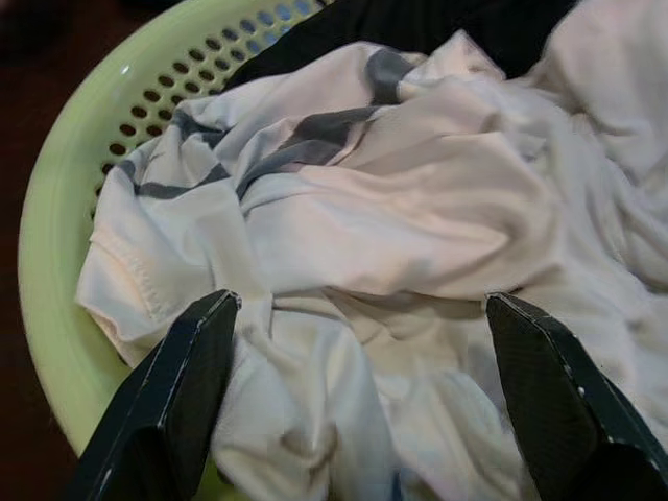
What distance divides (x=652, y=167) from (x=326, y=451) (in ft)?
0.58

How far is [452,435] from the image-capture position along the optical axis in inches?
4.01

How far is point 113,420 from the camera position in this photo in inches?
2.54

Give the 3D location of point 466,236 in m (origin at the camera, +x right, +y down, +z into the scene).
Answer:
(0.043, -0.004, 0.146)

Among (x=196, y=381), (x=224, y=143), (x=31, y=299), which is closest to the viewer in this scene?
(x=196, y=381)

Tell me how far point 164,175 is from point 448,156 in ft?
0.36

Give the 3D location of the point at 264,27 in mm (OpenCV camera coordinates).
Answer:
(-43, -125, 241)

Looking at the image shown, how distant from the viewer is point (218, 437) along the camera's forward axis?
82 mm

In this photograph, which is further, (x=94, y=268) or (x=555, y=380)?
(x=94, y=268)

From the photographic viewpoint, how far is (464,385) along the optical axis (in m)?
0.11

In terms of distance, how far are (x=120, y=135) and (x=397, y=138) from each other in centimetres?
12.5

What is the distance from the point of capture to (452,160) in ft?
0.50

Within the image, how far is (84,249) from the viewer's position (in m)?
0.15

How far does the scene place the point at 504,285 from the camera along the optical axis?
0.14m

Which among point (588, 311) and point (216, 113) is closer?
point (588, 311)

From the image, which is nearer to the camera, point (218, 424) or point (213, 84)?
point (218, 424)

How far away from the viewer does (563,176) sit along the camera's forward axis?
0.509 feet

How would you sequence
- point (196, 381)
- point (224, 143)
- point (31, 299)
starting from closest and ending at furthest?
point (196, 381) < point (31, 299) < point (224, 143)

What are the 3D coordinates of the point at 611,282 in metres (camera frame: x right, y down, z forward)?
(0.090, 0.012, 0.140)

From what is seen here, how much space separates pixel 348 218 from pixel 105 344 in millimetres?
86

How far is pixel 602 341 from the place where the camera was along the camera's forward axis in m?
0.12

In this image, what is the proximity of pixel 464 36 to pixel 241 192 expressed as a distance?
0.15m
